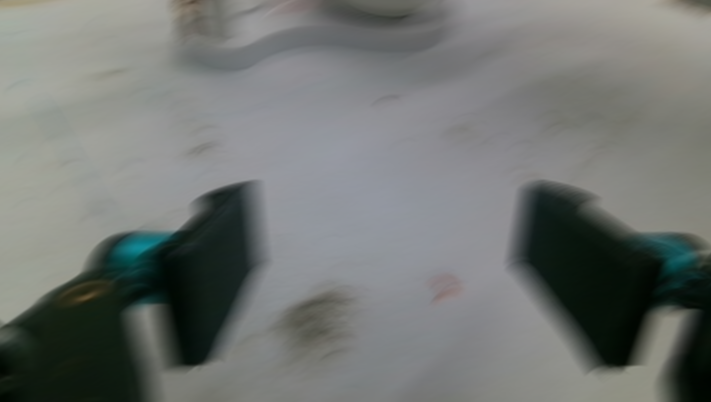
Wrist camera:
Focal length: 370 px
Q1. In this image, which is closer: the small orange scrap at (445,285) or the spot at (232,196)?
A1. the spot at (232,196)

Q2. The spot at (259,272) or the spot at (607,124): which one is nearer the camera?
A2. the spot at (259,272)

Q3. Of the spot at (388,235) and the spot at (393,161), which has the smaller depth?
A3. the spot at (388,235)

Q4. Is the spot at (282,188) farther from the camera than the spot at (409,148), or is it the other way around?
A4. the spot at (409,148)

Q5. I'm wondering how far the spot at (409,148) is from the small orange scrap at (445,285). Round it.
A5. 9 cm

